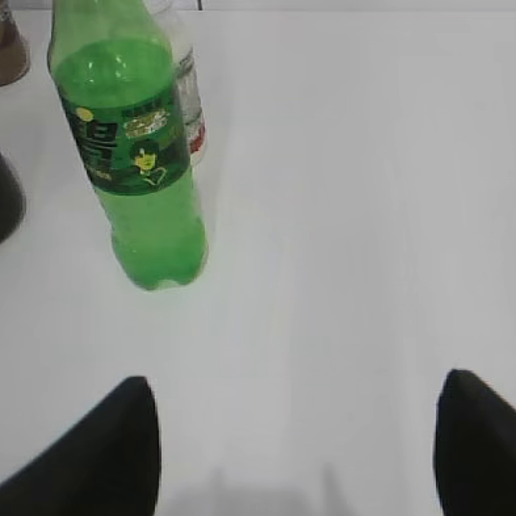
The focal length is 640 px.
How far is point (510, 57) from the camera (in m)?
0.538
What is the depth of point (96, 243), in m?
0.403
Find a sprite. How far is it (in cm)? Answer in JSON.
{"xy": [110, 62], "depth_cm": 26.7}
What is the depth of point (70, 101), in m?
0.276
